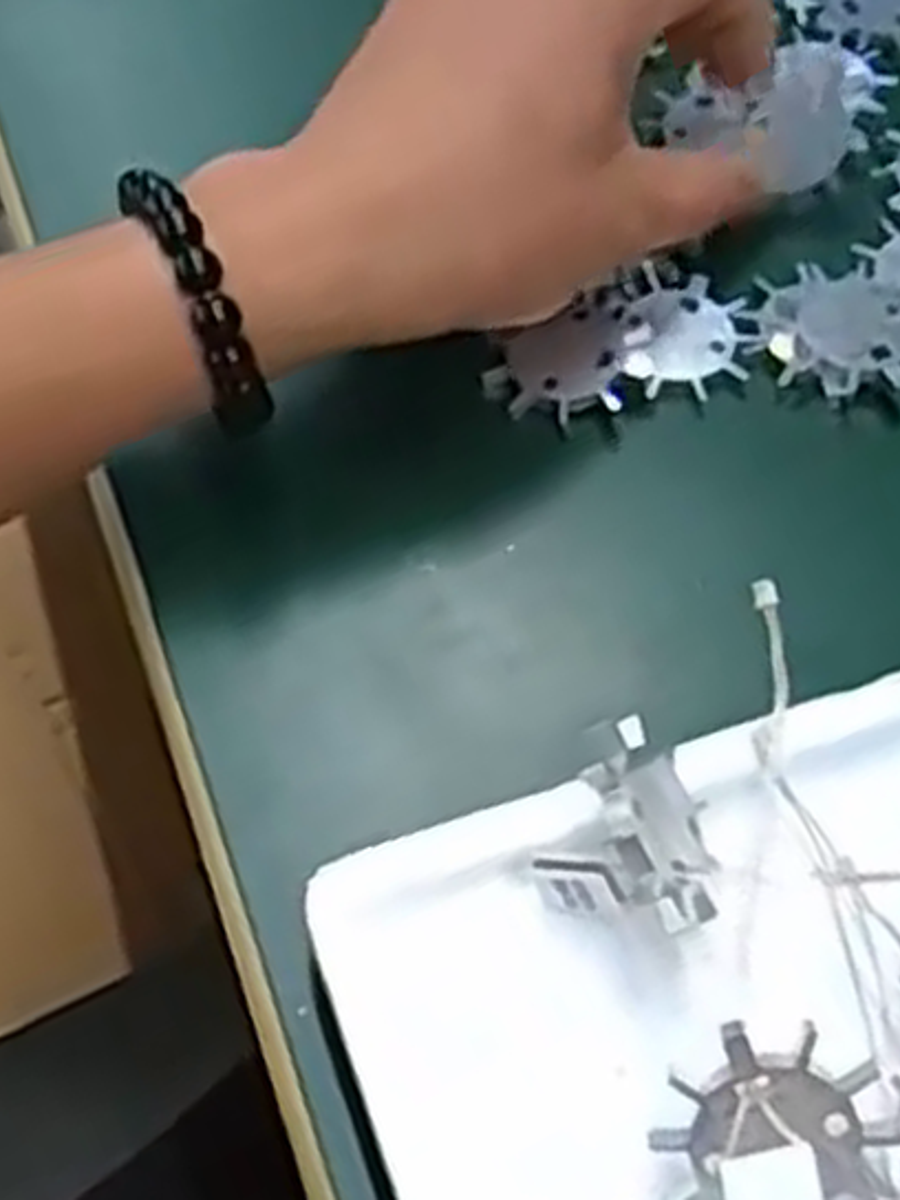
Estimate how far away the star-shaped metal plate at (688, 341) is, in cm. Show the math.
Edges: (654, 262), (654, 400)
Actual size ≈ 3.4 cm
Size in the image = 400 − 262 = 138 px
Focal length ≈ 1610 px
Depth = focal length × actual size ÷ size in the image = 1610 × 3.4 ÷ 138 = 39.7 cm
